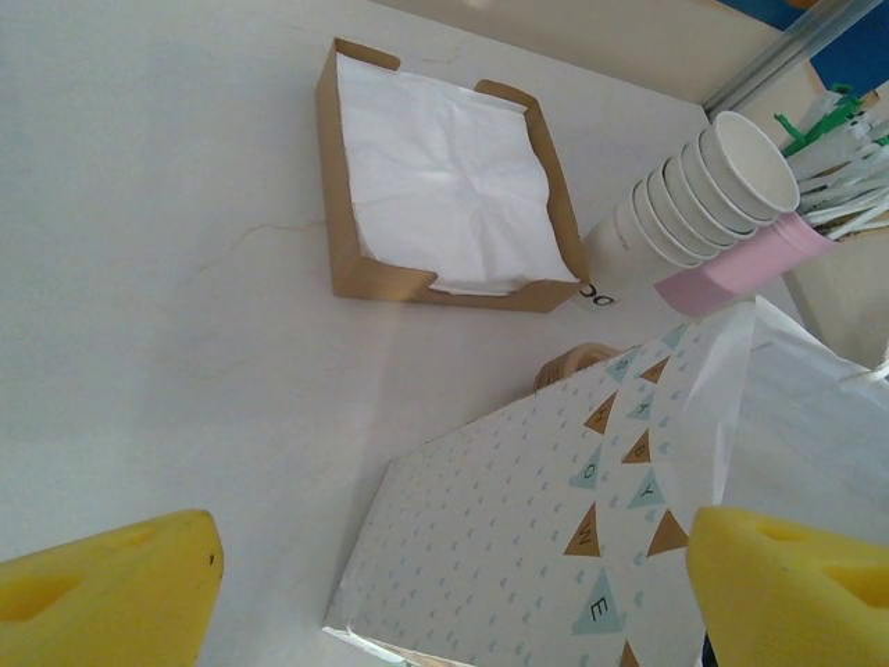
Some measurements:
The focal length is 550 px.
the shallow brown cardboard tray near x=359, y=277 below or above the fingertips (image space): Above.
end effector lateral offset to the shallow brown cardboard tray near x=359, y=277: Left 6.4 centimeters.
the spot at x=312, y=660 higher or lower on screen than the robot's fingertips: Lower.
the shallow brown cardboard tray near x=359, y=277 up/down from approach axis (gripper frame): Down 5.9 centimeters.
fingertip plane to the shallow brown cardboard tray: 29.2 centimeters.
